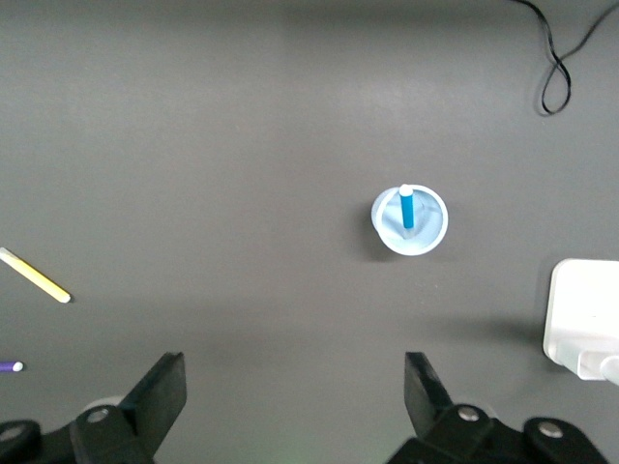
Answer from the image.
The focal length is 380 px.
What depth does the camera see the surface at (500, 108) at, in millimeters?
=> 548 millimetres.
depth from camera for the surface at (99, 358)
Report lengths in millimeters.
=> 614 millimetres.
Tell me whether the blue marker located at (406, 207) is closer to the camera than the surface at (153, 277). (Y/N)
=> Y.
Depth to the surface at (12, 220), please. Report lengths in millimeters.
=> 586 millimetres.
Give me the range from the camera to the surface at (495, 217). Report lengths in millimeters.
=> 569 millimetres.
